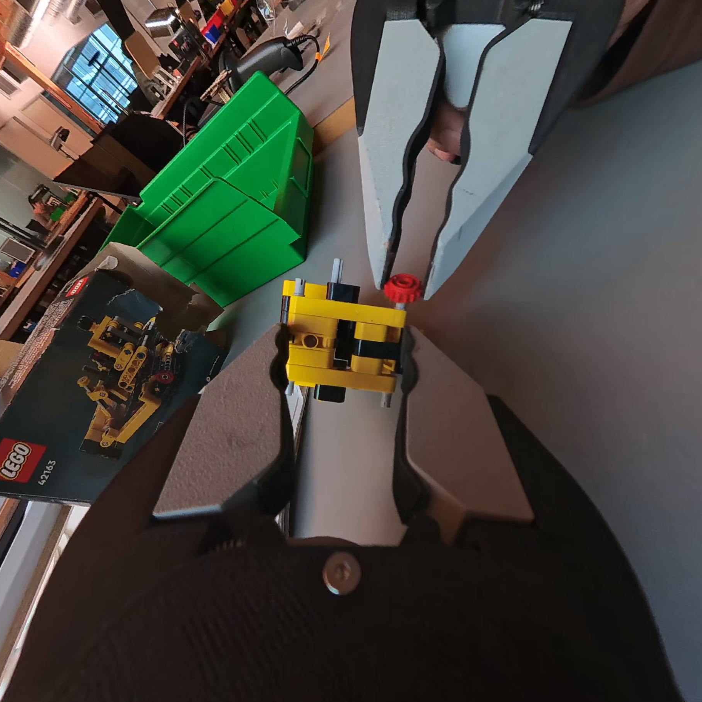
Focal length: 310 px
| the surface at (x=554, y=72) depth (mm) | 111 |
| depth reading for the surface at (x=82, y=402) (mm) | 194 |
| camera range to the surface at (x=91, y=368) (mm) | 201 |
